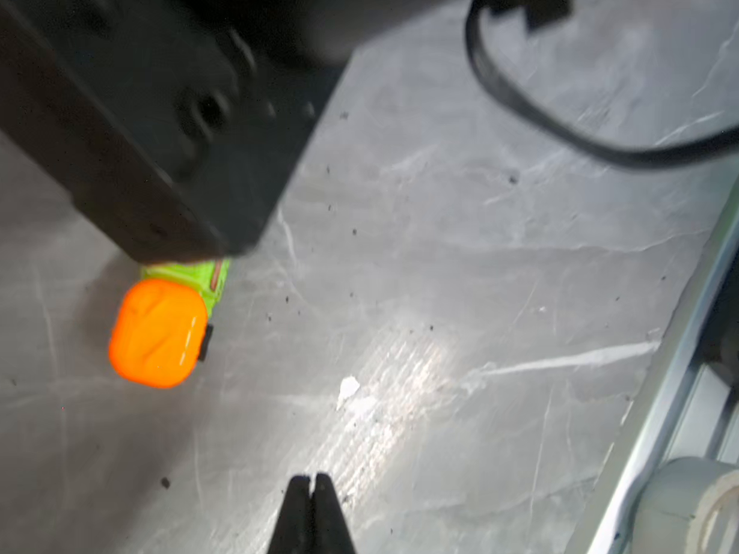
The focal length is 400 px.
How far does the spot at (429, 274) lie from the point of view of this shot in centimeters? Roughly is fine. Reply in plain English.
It's 19 centimeters away.

How far does the spot at (186, 300) lie from the point of view of this shot in centimeters? Roughly is fine. Reply in plain English.
It's 11 centimeters away.

How far does the spot at (378, 161) lie from the point of view of this shot in centimeters? Roughly is fine. Reply in plain English.
It's 19 centimeters away.

How far does the spot at (136, 506) lie from the point of view of this shot in centimeters? Roughly is fine. Reply in plain English.
It's 13 centimeters away.

How far does the spot at (153, 134) lie from the point of view of this shot in centimeters? Roughly is fine. Reply in plain English.
It's 4 centimeters away.

How far does the spot at (318, 301) lie from the point of view of this shot in centimeters? Roughly is fine. Reply in plain English.
It's 17 centimeters away.

Looking at this photo, what's the depth of the spot at (9, 316) in centimeters? Roughly is fine. Reply in plain English.
Close to 12 centimeters.

How far would I have to move to get from the spot at (136, 506) to the spot at (186, 300) in a straight line in centimeters? Roughly is fine. Reply in plain English.
I'd say 8 centimeters.

